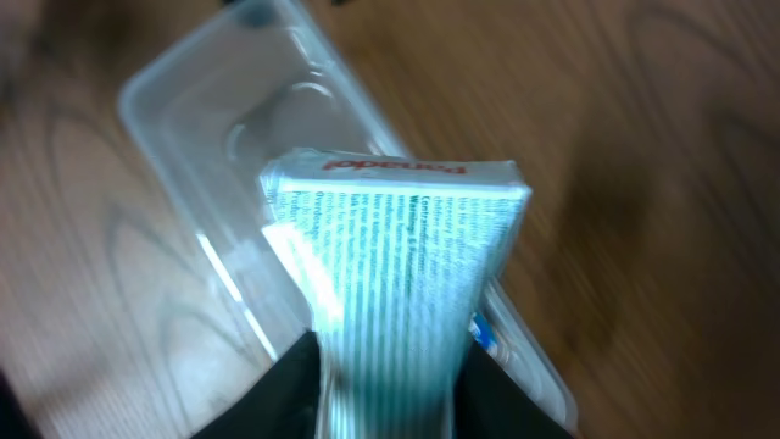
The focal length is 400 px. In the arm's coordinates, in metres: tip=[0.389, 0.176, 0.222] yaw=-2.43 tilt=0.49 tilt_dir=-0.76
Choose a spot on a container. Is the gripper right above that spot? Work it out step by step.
Container: at (250, 93)
Spot straight below the gripper: (385, 363)
Offset right in the image ~ -0.134 m
Offset up in the image ~ 0.158 m
Image right, in the arm's axes = (cos(yaw), sin(yaw)) = (cos(-2.43), sin(-2.43)) = (-0.757, -0.653)
Image up, in the arm's axes = (-sin(yaw), cos(yaw)) = (0.653, -0.757)
Move = offset right * image right + offset up * image up = -0.134 * (-0.757, -0.653) + 0.158 * (0.653, -0.757) = (0.205, -0.032) m
Target = tip + move = (0.389, 0.176) + (0.205, -0.032) = (0.594, 0.144) m
Distance to move = sqrt(0.205**2 + (-0.032)**2) = 0.207 m
Lined up (within 0.02 m)? 0.207 >= 0.02, so no
